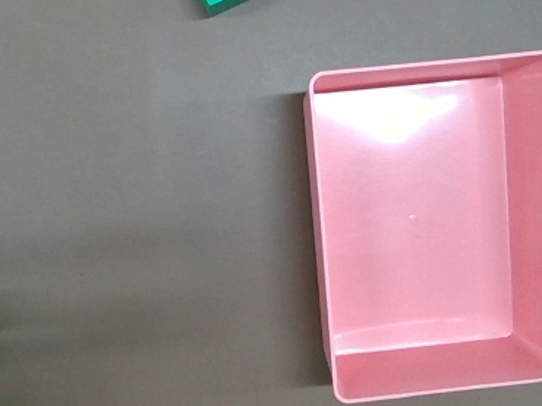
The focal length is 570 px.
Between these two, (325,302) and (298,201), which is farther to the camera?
(298,201)

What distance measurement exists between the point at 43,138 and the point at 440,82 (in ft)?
1.434

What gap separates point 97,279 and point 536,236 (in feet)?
1.581

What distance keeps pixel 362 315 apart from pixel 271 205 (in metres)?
0.166

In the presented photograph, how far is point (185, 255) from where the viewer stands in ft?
2.064

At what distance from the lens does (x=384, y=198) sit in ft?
2.116

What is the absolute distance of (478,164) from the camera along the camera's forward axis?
0.651 meters

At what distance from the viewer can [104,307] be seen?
627 millimetres

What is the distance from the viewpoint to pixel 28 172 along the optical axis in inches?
23.71

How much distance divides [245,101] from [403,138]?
179 millimetres

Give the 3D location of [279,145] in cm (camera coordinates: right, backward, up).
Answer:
(0.8, -62.6, 6.2)

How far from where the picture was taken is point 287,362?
654 mm

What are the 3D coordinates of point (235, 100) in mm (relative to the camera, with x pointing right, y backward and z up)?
(-40, -616, 111)

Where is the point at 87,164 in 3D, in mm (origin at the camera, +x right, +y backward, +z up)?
(-201, -608, 42)

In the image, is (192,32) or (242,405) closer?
(192,32)

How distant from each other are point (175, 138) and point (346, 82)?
19.0 cm

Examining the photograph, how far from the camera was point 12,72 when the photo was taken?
58.9 cm

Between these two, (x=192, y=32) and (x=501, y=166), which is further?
(x=501, y=166)

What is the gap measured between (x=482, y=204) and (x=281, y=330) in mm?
268

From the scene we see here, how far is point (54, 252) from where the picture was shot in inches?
24.20

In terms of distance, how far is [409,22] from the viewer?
0.624 metres
